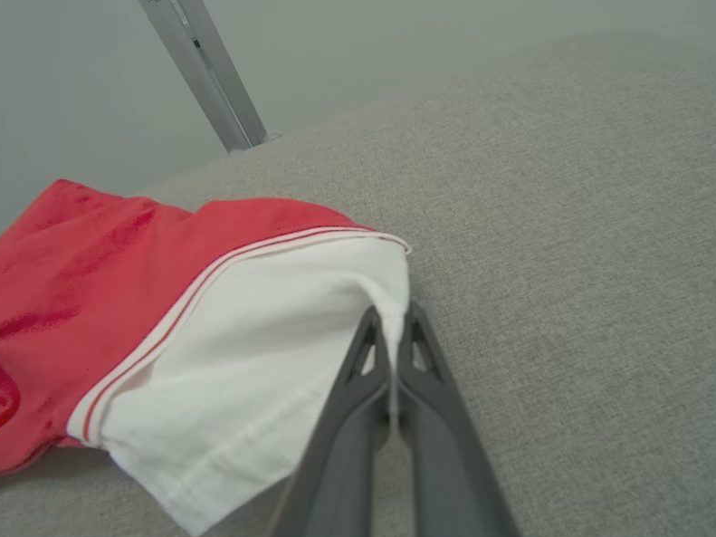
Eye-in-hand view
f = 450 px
1. As seen in the photo, which lies farther from the camera: the point at (x=78, y=87) or the point at (x=641, y=432)?
the point at (x=78, y=87)
2. Check whether the distance from the camera to the point at (x=663, y=193) exceeds 0.1 m. Yes or no?
yes
3. Depth to the point at (x=59, y=277), please.
approximately 0.209 m
4. Next, the distance between the point at (x=88, y=525) and the point at (x=663, y=193).
approximately 0.303 m
5. Report the depth value at the point at (x=708, y=185).
approximately 0.214 m
6. The point at (x=650, y=176) is how far from the point at (x=78, y=87)?
approximately 0.651 m
7. Would you say the point at (x=88, y=525) or the point at (x=650, y=176) is farther from the camera?
the point at (x=650, y=176)
